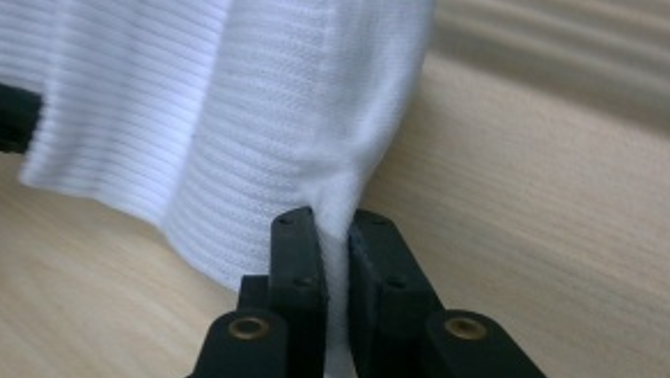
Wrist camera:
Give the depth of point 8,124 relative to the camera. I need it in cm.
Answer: Approximately 13.4 centimeters.
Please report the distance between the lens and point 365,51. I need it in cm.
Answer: 9.6 centimeters, roughly.
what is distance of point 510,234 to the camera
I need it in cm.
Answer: Estimated at 13.4 centimeters.
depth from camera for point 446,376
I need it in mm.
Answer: I'd say 63 millimeters.
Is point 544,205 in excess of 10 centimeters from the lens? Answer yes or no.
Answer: yes
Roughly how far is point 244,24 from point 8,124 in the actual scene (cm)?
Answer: Roughly 8.0 centimeters in a straight line.
